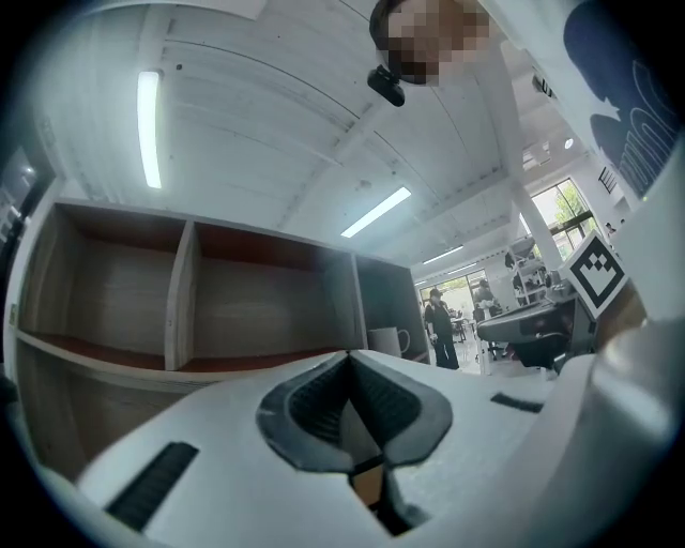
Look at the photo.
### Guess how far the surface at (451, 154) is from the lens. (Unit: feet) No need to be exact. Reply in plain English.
It's 5 feet away.

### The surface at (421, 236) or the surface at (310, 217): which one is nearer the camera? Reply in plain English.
The surface at (310, 217), by the look of it.

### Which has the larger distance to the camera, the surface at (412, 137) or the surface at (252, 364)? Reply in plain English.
Farther: the surface at (412, 137)

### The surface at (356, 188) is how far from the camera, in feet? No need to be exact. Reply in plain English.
That's 6 feet.

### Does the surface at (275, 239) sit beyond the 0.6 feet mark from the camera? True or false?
True.

